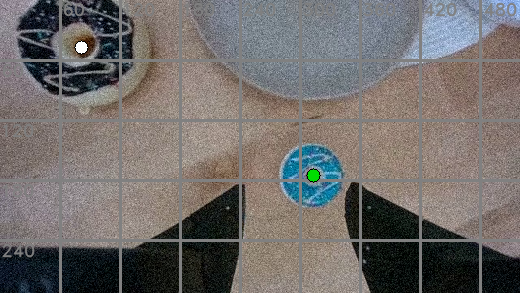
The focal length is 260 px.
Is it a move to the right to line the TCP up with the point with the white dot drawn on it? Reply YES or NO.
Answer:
NO
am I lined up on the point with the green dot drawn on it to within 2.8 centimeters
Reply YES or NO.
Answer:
NO
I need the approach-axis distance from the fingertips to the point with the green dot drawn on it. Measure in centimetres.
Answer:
~8.6 centimeters
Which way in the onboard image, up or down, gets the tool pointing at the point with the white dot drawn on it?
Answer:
Up
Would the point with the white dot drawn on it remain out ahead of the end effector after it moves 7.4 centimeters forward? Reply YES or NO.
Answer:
YES
